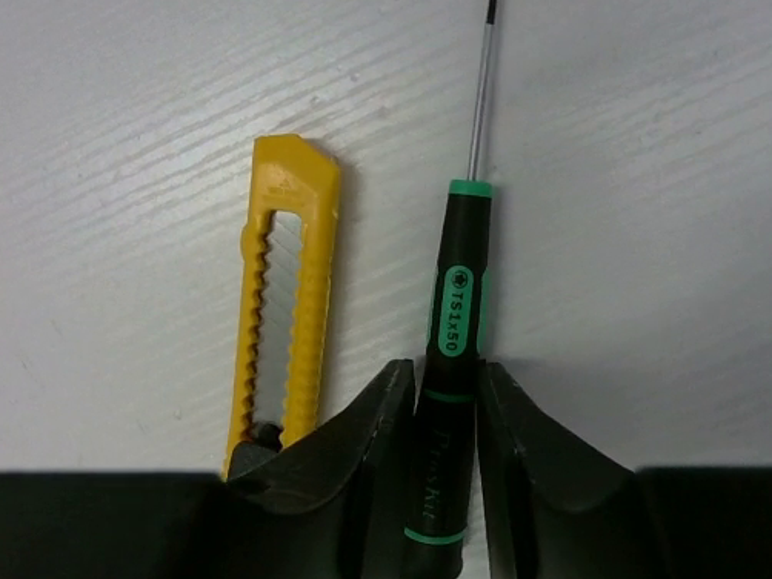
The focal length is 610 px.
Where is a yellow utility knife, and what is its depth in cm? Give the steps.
Pixel: (288, 286)
Endpoints: (267, 445), (299, 137)
Apparent size = √((299 − 267)² + (445 − 137)²) = 310 px
Real size ≈ 7.8 cm
Depth = focal length × real size / apparent size = 610 × 7.8 / 310 = 15.3 cm
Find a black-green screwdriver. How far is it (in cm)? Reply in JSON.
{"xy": [457, 286], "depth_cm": 13.6}
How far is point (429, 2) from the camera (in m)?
0.14
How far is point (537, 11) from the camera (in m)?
0.13
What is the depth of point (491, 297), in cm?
14.5
